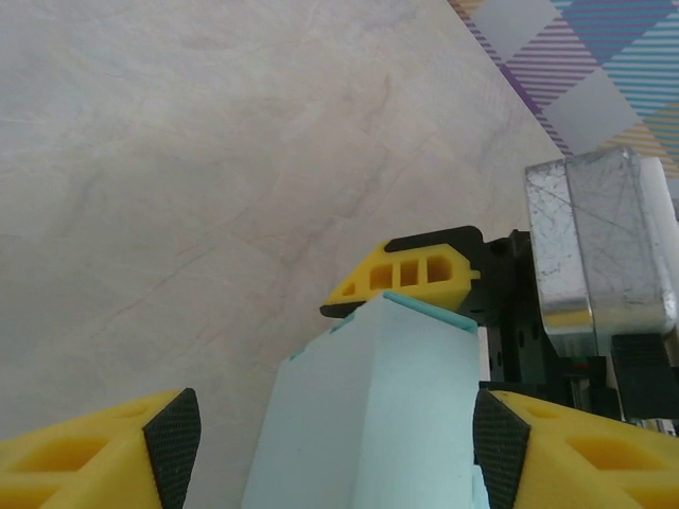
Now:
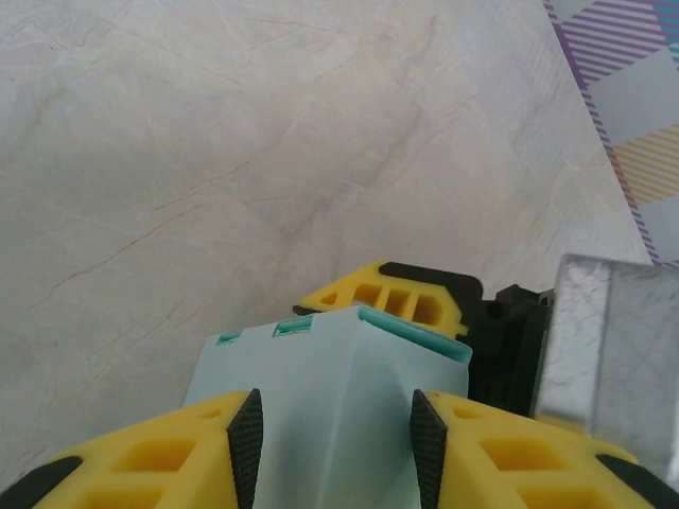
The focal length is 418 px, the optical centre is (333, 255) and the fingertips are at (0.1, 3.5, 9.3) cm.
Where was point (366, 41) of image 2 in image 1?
[332, 103]
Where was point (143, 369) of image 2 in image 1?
[183, 380]
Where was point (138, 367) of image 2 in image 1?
[179, 379]
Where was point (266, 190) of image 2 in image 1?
[265, 230]
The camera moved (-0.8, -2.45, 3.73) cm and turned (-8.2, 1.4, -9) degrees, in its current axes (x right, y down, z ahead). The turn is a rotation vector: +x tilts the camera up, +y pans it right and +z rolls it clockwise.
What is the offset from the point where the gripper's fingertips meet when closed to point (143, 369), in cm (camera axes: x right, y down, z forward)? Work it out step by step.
Match in image 1: (183, 380)
Lens distortion: small
Corrected for the turn = (183, 380) rotated by (8.2, -1.4, 9) degrees = (163, 293)
Disparity in y = 293 - 369 = -76 px
Pixels from centre = 293 - 255 = 38 px
Depth = (focal length · move down - pixels from centre · move ahead) / disparity = (418 · (-2.45) - 38 · 3.73) / (-76) = (-1024.1 - 141.74) / (-76) = -1165.84 / (-76) = 15.3 cm
Right of the camera = (x - centre x) · depth / focal length = (143 - 333) · 15.3 / 418 = -7.0 cm
Down from the camera = (y - centre y) · depth / focal length = (369 - 255) · 15.3 / 418 = 4.2 cm
Offset = (right, down, depth) - fingertips = (-7.0, 4.2, 15.3) - (0.1, 3.5, 9.3) = (-7.1, 0.7, 6.0) cm
Between the fingers? no
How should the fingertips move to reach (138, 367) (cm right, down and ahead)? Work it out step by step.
Match in image 1: (179, 379)
Lens distortion: small
Corrected for the turn = (179, 379) rotated by (8.2, -1.4, 9) degrees = (159, 292)
Disparity in y = 292 - 367 = -75 px
Pixels from centre = 292 - 255 = 37 px
Depth = (focal length · move down - pixels from centre · move ahead) / disparity = (418 · (-2.45) - 37 · 3.73) / (-75) = (-1024.1 - 138.01) / (-75) = -1162.11 / (-75) = 15.5 cm
Right of the camera = (x - centre x) · depth / focal length = (138 - 333) · 15.5 / 418 = -7.2 cm
Down from the camera = (y - centre y) · depth / focal length = (367 - 255) · 15.5 / 418 = 4.2 cm
Offset = (right, down, depth) - fingertips = (-7.2, 4.2, 15.5) - (0.1, 3.5, 9.3) = (-7.3, 0.7, 6.2) cm
Between the fingers? no
